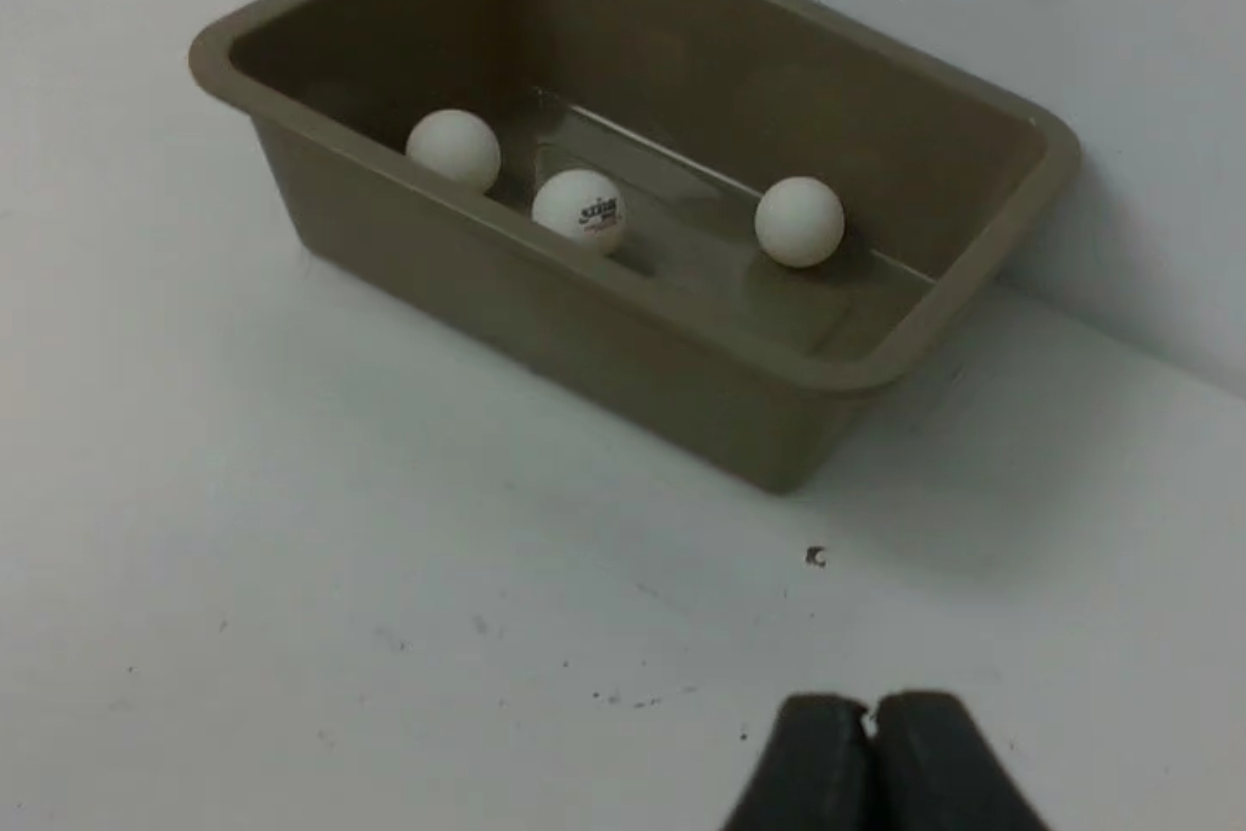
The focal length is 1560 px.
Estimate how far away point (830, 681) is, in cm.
54.7
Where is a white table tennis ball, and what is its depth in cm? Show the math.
Pixel: (797, 215)
Edges: (800, 177), (800, 266)
Size in the image = 266 - 177 = 89 px
Physical size ≈ 4.0 cm
Distance = focal length × physical size / size in the image = 1560 × 4.0 / 89 = 70.1 cm
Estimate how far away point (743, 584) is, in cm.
57.2
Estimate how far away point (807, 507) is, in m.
0.607
